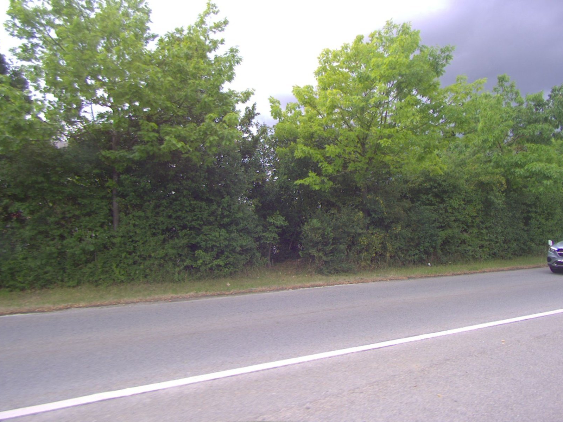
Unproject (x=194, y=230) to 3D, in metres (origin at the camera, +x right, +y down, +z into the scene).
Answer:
(-2.49, 0.53, 9.72)

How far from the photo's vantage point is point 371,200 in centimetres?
1268

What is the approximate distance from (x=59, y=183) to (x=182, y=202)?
2.99m

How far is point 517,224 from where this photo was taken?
674 inches

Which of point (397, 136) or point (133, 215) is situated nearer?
point (133, 215)

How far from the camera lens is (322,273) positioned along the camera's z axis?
376 inches

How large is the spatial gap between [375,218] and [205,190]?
6.52 metres

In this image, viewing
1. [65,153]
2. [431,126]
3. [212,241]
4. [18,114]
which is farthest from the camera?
[431,126]

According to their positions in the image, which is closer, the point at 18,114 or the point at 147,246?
the point at 18,114

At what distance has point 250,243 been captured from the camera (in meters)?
11.1

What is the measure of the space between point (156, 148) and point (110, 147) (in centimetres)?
109

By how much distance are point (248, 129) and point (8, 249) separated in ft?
25.3

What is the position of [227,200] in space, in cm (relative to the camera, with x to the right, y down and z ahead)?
(-158, -29, 1007)

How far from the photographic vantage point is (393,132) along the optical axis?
9.86m

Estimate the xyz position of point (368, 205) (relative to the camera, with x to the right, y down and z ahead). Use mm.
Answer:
(3197, -174, 12921)

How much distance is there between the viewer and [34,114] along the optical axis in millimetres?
7486

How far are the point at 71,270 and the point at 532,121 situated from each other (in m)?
19.0

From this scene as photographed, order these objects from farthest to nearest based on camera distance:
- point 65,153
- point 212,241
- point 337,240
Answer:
point 337,240 > point 212,241 > point 65,153

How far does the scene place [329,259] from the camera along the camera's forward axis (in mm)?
11366

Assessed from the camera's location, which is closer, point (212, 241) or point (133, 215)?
point (133, 215)

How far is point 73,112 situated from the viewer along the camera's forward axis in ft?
30.8

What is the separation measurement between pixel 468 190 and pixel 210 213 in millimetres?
11253

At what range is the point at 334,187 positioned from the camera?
14504 mm
